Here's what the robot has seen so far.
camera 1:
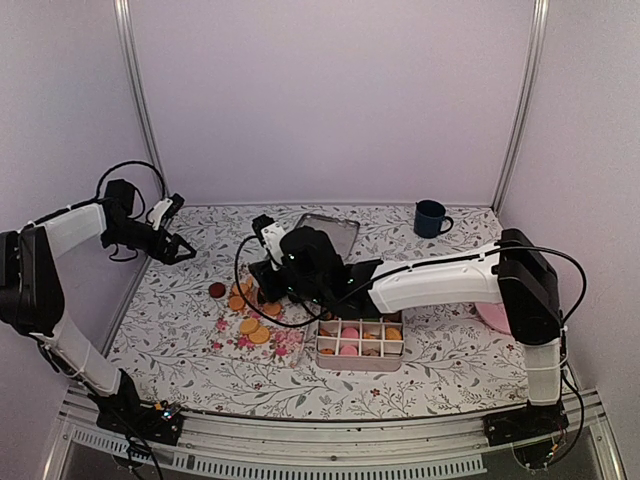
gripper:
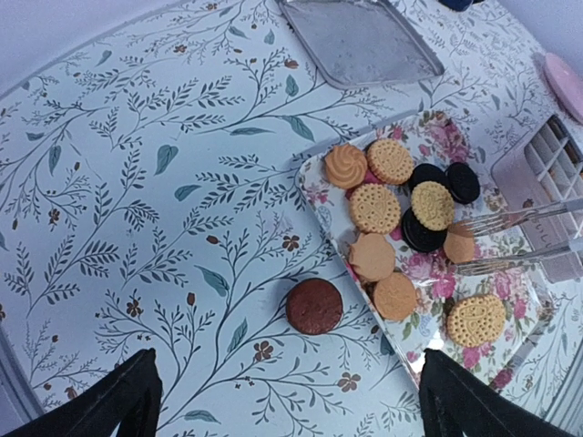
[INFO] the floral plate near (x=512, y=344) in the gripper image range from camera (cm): 25.7
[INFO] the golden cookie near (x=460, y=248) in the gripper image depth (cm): 26.9
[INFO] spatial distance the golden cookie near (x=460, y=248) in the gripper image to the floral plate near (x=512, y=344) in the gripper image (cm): 13.4
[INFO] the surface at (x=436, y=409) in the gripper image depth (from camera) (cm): 7.8
